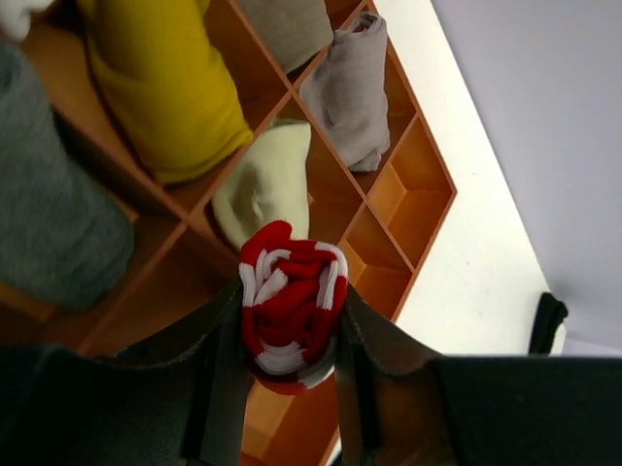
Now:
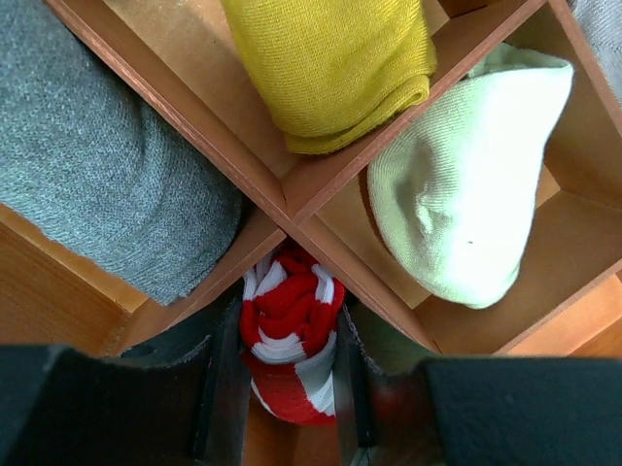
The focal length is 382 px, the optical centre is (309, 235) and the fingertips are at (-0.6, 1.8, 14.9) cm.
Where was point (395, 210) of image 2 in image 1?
[234, 216]
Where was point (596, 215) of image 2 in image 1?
[334, 204]
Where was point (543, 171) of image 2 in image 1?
[307, 181]
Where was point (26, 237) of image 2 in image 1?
out of view
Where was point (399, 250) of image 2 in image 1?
[240, 244]
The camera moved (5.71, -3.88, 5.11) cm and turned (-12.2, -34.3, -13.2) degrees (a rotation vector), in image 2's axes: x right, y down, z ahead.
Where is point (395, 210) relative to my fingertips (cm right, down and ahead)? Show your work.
Same point in image 1: (234, 216)
Lens distortion: small
Without the rotation = (234, 216) rotated by (12.2, 34.3, 13.2) degrees = (491, 136)
Disparity in x = 491 − 395 = 96 px
Pixels from centre = 491 − 309 = 182 px
Depth = (focal length × move right − pixels from centre × move ahead) ÷ disparity = (382 × 5.71 − 182 × 5.11) ÷ 96 = (2181.22 − 930.02) ÷ 96 = 1251.2 ÷ 96 = 13.0 cm
Right of the camera = (x − centre x) × depth ÷ focal length = (395 − 309) × 13.0 ÷ 382 = 2.9 cm
Down from the camera = (y − centre y) × depth ÷ focal length = (210 − 235) × 13.0 ÷ 382 = -0.9 cm
From the fingertips = (right, down, depth) − fingertips = (2.9, -0.9, 13.0) − (-0.6, 1.8, 14.9) = (3.5, -2.7, -1.9) cm
Would the fingertips close on that exact spot? no
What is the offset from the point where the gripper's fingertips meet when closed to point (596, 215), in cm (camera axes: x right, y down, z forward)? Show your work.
Same point in image 1: (334, 204)
Lens distortion: small
Without the rotation = (334, 204) rotated by (12.2, 34.3, 13.2) degrees = (636, 138)
Disparity in y = 138 − 215 = -77 px
Pixels from centre = 138 − 235 = -97 px
Depth = (focal length × move down − pixels from centre × move ahead) ÷ disparity = (382 × (-3.88) − (-97) × 5.11) ÷ (-77) = (-1482.16 − (-495.67)) ÷ (-77) = -986.49 ÷ (-77) = 12.8 cm
Right of the camera ≈ 9.8 cm
Down from the camera ≈ -0.7 cm
From the fingertips = (right, down, depth) − fingertips = (9.8, -0.7, 12.8) − (-0.6, 1.8, 14.9) = (10.4, -2.5, -2.1) cm
Would the fingertips close on that exact spot? no
